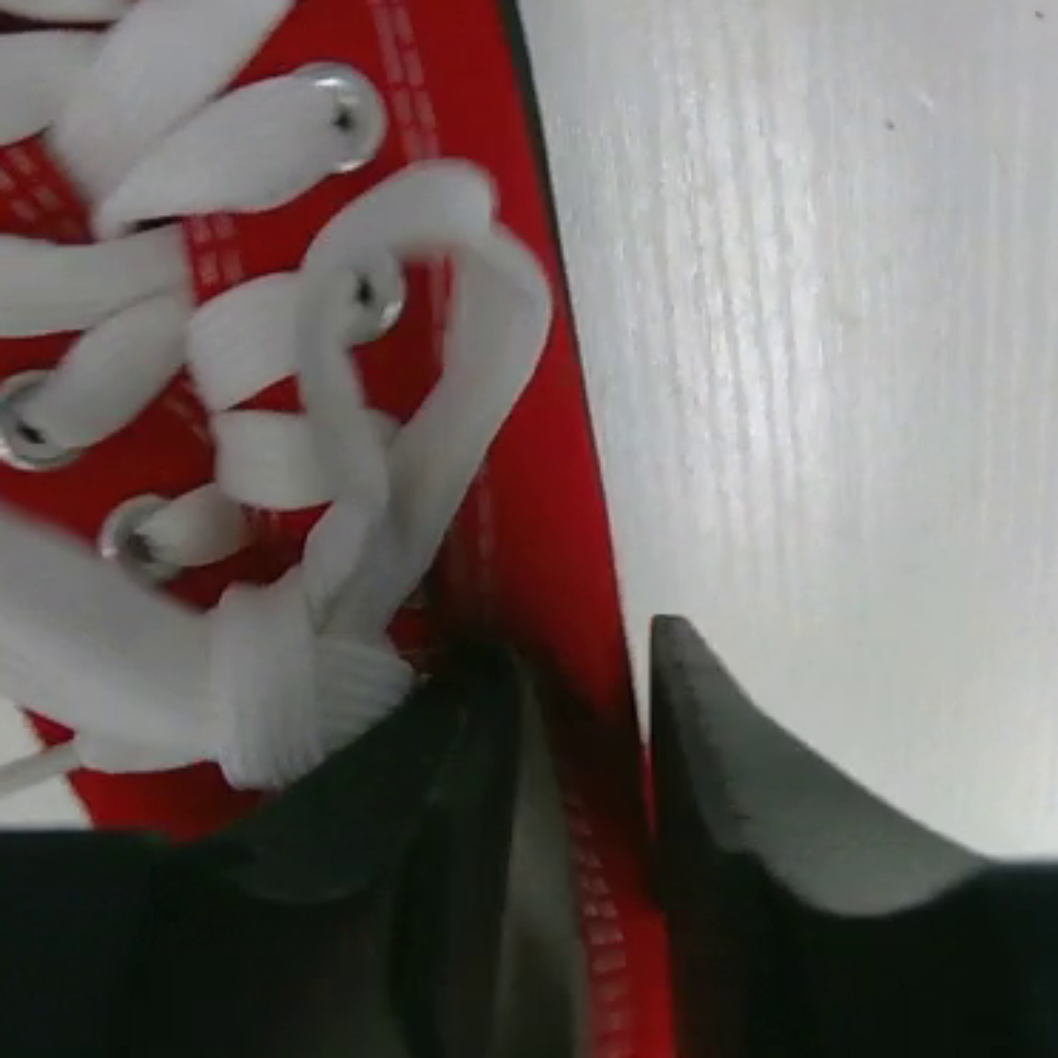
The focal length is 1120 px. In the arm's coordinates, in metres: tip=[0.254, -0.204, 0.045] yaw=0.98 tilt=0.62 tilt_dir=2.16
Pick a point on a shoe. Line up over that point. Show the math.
Shoe: at (112, 137)
Spot straight below the gripper: (578, 645)
Gap right in the image ~ -0.049 m
Gap up in the image ~ 0.064 m
Image right, in the arm's axes = (cos(yaw), sin(yaw)) = (cos(0.98), sin(0.98)) = (0.557, 0.830)
Image up, in the arm's axes = (-sin(yaw), cos(yaw)) = (-0.830, 0.557)
Move = gap right * image right + gap up * image up = -0.049 * (0.557, 0.830) + 0.064 * (-0.830, 0.557) = (-0.080, -0.005) m
New position = tip + move = (0.254, -0.204) + (-0.080, -0.005) = (0.174, -0.209) m
Length of the move = sqrt((-0.080)**2 + (-0.005)**2) = 0.080 m
Lined up before moving (within 0.02 m)? 0.080 >= 0.02, so no
